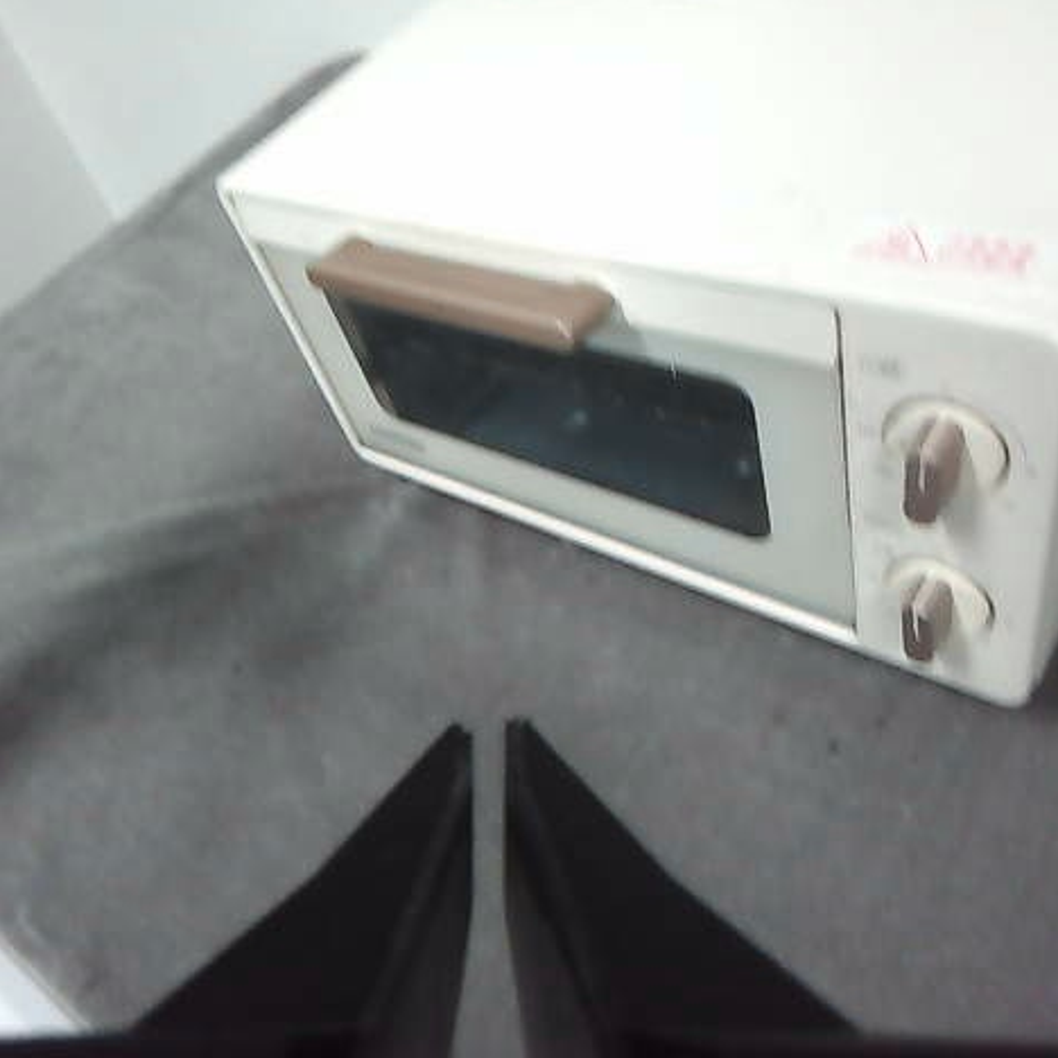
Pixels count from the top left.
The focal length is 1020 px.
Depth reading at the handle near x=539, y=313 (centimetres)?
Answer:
roughly 35.3 cm
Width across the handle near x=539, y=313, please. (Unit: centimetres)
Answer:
roughly 2.3 cm
